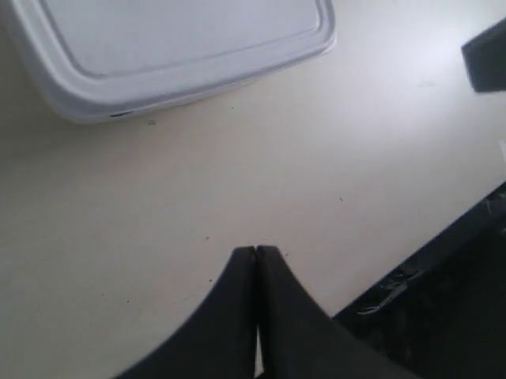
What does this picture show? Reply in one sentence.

A pale, flat surface with part of a light grey object with rounded corners on it, dark pointed shapes at the bottom and right edges, and a dark area beyond the surface in the lower right.

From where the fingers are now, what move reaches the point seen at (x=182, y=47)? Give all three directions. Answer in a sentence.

Along the gripper's own axes, the point seen at (x=182, y=47) is offset from the fingertips by 3.8cm to the left, 6.1cm up and 11.4cm forward.

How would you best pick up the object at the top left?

Grip it gently by its rim.

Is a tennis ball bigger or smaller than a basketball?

A tennis ball is smaller than a basketball.

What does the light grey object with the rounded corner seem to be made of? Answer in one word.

Plastic

